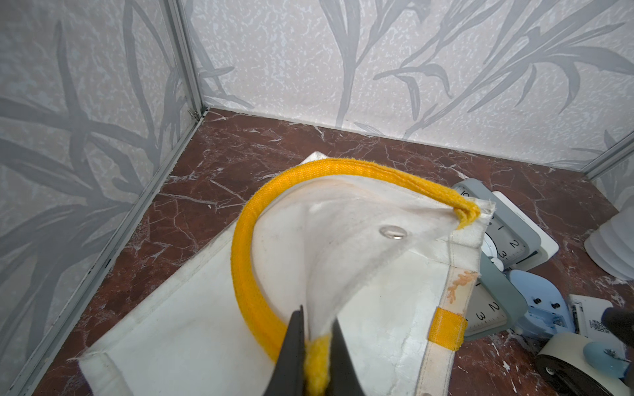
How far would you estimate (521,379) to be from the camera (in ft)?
1.034

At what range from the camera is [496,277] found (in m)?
0.285

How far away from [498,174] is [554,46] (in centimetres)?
27.9

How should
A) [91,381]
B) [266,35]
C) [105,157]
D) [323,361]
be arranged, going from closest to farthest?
[323,361]
[91,381]
[105,157]
[266,35]

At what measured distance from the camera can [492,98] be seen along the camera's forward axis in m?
0.572

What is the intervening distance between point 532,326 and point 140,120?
74.2cm

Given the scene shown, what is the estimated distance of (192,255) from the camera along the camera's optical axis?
34.4cm

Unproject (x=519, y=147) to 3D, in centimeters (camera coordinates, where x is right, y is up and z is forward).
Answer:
(61.4, 13.9, 66.7)

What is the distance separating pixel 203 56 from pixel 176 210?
0.363 metres

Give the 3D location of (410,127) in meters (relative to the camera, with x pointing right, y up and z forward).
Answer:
(0.273, 0.186, 0.639)

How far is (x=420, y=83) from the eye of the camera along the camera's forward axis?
0.554m

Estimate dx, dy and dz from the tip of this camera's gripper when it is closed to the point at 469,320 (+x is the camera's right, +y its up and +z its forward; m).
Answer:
(0.209, -0.107, 0.205)

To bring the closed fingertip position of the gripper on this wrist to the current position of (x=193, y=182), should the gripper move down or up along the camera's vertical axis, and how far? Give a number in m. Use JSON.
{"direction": "up", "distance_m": 0.076}

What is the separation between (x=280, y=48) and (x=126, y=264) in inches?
19.47

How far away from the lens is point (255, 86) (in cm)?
57.7

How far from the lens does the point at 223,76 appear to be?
0.559 m

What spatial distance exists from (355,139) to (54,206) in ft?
1.856

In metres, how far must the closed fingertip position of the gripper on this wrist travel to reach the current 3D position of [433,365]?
0.260

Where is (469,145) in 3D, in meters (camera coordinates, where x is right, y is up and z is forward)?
(0.465, 0.146, 0.671)

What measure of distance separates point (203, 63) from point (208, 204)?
0.352 meters

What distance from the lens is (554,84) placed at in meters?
0.541

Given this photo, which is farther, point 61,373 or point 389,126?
point 389,126

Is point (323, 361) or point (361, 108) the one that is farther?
point (361, 108)

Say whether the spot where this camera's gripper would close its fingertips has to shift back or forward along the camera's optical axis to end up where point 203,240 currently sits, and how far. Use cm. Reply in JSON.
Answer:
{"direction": "forward", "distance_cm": 26.8}

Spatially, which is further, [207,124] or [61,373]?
[207,124]

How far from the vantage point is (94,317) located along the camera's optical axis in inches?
11.04

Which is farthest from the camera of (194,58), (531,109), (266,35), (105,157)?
(531,109)
